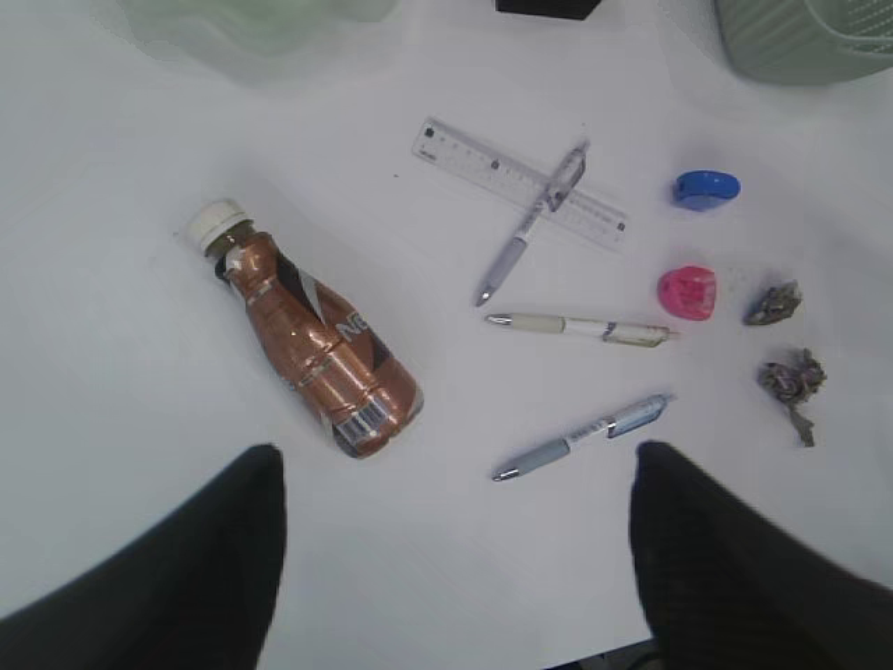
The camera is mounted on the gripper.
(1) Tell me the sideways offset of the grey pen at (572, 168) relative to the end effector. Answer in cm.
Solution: 8.4 cm right
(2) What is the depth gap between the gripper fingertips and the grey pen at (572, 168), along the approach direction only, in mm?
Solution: roughly 391 mm
